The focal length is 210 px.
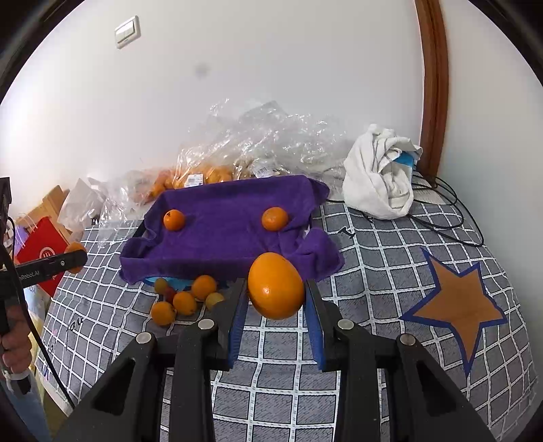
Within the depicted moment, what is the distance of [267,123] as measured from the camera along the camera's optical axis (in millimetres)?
456

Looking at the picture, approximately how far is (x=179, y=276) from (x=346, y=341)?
0.913ft

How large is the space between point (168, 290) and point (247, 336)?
0.434 feet

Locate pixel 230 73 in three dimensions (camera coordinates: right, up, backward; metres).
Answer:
(-0.109, 0.383, -0.393)

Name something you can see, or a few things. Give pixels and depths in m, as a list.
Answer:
- purple towel-lined tray [220, 245]: 0.332 m
- smooth oval orange fruit [276, 286]: 0.101 m

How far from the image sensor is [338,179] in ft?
1.416

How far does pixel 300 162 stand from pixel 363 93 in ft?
0.842

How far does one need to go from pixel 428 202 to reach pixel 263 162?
373 millimetres

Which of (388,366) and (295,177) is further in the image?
(295,177)

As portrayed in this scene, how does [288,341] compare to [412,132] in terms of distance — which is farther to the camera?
[412,132]

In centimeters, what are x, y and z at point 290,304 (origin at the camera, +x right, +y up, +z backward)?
(0.8, -3.6, -9.9)

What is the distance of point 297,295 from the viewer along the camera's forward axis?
0.101m

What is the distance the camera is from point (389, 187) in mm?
309

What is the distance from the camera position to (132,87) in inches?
15.03

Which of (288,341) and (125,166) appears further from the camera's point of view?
(125,166)

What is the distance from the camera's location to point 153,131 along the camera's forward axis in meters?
0.484

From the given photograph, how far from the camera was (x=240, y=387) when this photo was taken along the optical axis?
17.2cm

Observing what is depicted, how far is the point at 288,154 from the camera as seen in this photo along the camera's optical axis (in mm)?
456
